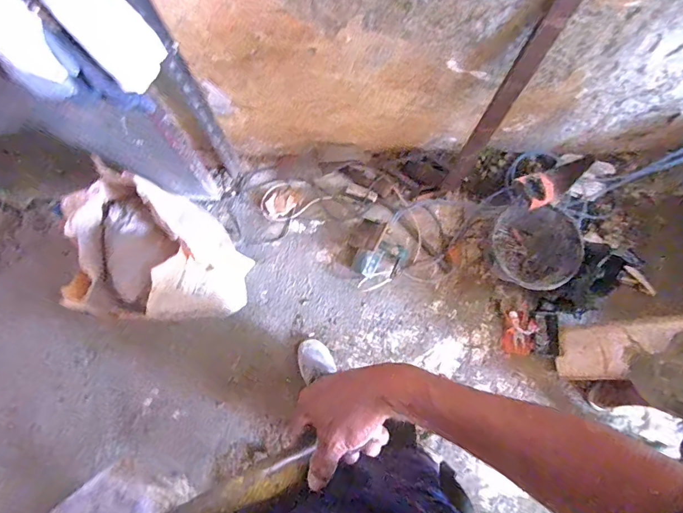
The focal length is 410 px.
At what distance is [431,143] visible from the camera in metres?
1.358

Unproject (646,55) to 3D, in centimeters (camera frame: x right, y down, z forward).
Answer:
(70.2, -46.4, 96.2)

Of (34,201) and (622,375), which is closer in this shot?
(622,375)

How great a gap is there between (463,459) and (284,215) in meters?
1.001

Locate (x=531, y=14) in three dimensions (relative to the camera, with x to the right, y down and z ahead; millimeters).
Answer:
(379, -485, 823)

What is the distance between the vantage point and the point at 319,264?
4.602 feet

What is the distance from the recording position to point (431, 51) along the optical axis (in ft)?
3.041

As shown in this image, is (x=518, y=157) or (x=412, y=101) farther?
(x=518, y=157)

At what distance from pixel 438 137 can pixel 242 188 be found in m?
0.704

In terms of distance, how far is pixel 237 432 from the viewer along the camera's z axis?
131.5 cm

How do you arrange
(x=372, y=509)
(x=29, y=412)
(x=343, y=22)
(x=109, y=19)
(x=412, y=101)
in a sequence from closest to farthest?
(x=372, y=509) < (x=109, y=19) < (x=343, y=22) < (x=412, y=101) < (x=29, y=412)

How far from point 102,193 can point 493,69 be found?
3.147ft

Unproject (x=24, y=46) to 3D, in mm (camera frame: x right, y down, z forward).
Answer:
(-515, -342, 633)

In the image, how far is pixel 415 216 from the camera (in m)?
1.449

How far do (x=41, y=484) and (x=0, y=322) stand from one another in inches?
21.99

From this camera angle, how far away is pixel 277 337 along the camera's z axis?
138.0 cm

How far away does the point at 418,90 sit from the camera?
43.30 inches

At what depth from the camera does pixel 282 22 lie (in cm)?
83.7

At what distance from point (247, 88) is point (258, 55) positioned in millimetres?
144

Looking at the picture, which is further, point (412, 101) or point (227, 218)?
point (227, 218)

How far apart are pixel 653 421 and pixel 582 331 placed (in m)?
0.405

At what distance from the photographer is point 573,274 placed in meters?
1.325

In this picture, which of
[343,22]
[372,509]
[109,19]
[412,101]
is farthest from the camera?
[412,101]
